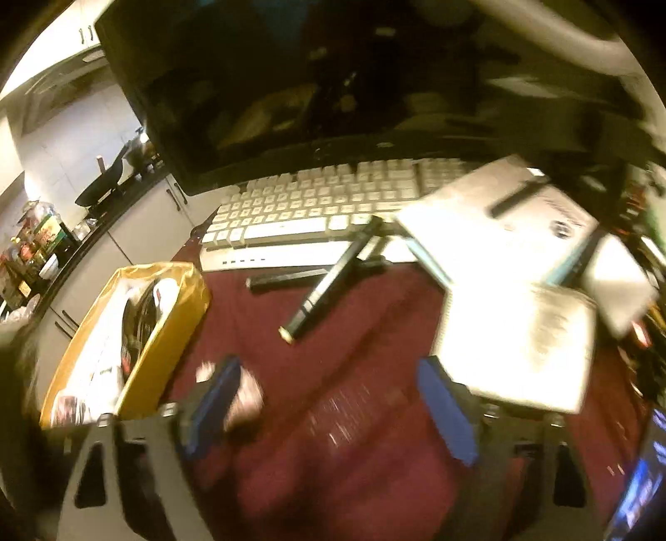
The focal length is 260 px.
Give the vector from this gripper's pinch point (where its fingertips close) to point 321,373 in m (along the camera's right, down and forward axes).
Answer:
(-0.007, 0.028, 0.055)

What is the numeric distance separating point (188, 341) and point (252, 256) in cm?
12.3

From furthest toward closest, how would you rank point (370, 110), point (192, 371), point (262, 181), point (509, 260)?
1. point (262, 181)
2. point (370, 110)
3. point (192, 371)
4. point (509, 260)

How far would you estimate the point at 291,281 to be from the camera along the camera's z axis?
0.823 ft

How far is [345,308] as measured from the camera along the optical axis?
21.9 cm

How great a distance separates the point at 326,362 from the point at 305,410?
0.040 metres

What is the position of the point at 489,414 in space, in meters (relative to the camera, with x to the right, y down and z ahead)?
(0.053, 0.042, 0.065)

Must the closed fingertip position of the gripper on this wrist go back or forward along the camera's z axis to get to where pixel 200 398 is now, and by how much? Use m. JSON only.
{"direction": "back", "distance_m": 0.051}

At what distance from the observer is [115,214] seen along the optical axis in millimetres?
725

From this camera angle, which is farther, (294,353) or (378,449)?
(294,353)

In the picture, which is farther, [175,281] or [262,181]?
[262,181]

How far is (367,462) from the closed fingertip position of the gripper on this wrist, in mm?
78

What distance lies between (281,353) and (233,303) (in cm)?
8.9

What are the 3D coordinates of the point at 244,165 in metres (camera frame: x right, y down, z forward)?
(-0.126, -0.182, 0.339)

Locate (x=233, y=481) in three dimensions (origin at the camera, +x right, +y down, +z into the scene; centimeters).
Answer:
(-6.9, 14.0, 13.5)

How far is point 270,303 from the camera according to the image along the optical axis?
0.245 metres

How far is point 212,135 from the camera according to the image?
0.977 feet

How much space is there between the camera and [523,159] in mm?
222

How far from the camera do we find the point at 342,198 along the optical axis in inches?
11.22

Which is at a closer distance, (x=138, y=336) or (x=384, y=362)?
(x=384, y=362)

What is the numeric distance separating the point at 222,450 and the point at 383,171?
1.112ft

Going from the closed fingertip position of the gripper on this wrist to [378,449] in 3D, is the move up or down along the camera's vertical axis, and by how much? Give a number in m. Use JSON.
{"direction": "down", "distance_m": 0.066}

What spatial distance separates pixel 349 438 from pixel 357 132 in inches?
12.56

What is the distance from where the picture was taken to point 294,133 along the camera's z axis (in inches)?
11.35

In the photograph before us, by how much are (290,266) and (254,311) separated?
6.4 centimetres

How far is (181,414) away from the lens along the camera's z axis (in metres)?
0.071

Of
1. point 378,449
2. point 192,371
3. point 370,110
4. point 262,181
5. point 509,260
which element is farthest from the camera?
point 262,181
